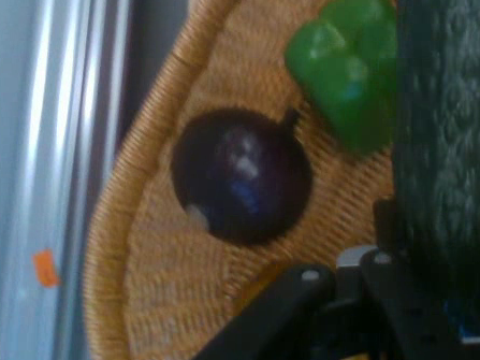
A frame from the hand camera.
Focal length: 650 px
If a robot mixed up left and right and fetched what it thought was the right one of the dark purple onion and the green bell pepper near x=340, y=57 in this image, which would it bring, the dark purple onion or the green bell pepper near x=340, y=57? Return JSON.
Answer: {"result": "the dark purple onion"}
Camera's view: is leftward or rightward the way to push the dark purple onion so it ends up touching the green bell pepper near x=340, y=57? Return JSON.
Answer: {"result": "rightward"}
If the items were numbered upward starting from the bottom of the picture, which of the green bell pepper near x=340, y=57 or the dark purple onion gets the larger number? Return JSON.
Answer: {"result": "the green bell pepper"}
